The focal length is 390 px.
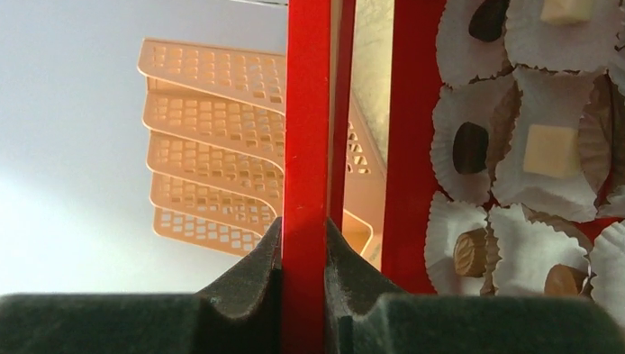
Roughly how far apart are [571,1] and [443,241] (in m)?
0.173

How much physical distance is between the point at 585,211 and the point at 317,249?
167mm

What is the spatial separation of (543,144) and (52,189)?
2.486 ft

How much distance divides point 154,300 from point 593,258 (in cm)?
21.5

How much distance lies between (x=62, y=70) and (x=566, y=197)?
77.5cm

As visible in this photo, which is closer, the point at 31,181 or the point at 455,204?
the point at 455,204

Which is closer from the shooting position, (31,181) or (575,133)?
(575,133)

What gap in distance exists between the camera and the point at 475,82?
0.272m

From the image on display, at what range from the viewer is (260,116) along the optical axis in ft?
1.886

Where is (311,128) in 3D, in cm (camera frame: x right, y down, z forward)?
(0.0, -1.2, 9.5)

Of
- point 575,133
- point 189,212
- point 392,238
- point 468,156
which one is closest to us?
point 575,133

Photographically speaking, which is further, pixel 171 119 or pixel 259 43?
pixel 259 43

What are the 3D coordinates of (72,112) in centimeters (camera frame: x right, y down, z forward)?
(-43.0, -11.6, 69.1)

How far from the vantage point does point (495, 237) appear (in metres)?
0.243

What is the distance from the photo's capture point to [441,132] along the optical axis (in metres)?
0.296

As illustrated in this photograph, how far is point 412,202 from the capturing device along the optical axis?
301 mm

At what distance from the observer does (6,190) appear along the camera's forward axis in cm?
66.7

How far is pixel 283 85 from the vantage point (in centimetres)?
50.4

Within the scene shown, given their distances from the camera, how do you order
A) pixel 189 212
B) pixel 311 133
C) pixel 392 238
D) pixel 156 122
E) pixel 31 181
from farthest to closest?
pixel 31 181 > pixel 189 212 > pixel 156 122 > pixel 392 238 > pixel 311 133

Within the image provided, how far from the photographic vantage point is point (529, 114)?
22.6 centimetres

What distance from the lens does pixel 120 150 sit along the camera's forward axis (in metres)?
0.716

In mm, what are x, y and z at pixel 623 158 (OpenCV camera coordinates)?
(143, -8, 180)

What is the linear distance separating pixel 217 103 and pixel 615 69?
487 mm
